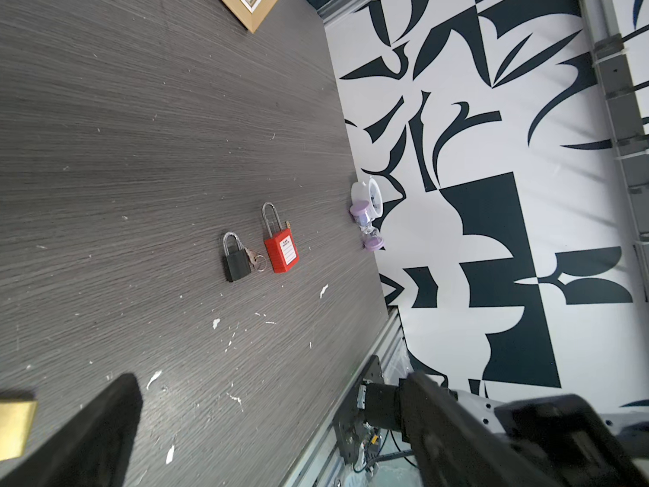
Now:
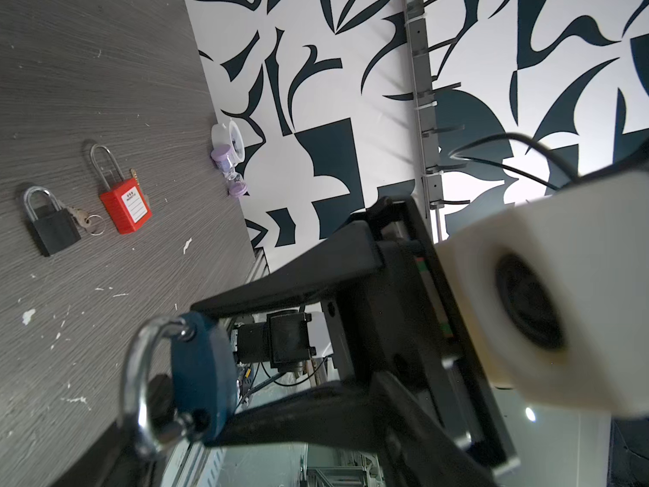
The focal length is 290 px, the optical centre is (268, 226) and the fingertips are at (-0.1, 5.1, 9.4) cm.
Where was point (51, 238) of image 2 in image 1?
[234, 269]
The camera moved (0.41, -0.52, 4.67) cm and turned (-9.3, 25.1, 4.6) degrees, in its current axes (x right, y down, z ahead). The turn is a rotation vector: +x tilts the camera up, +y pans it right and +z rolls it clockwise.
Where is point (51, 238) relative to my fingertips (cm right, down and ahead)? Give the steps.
Match in image 1: (234, 269)
Lens distortion: small
Without the rotation = (234, 269) rotated by (9.3, -25.1, -4.6) degrees = (92, 233)
Parallax in x = 92 - 51 = 41 px
Pixels from centre = 92 - 268 = -176 px
Depth = (focal length * move right - pixels from centre * move ahead) / parallax = (290 * 0.41 - (-176) * 4.67) / 41 = (118.9 - (-821.92)) / 41 = 940.82 / 41 = 22.9 cm
Right of the camera = (x - centre x) * depth / focal length = (51 - 268) * 22.9 / 290 = -17.1 cm
Down from the camera = (y - centre y) * depth / focal length = (238 - 226) * 22.9 / 290 = 0.9 cm
Offset = (right, down, depth) - fingertips = (-17.1, 0.9, 22.9) - (-0.1, 5.1, 9.4) = (-17.0, -4.2, 13.5) cm
If I closed now, would that point be between the fingertips? no
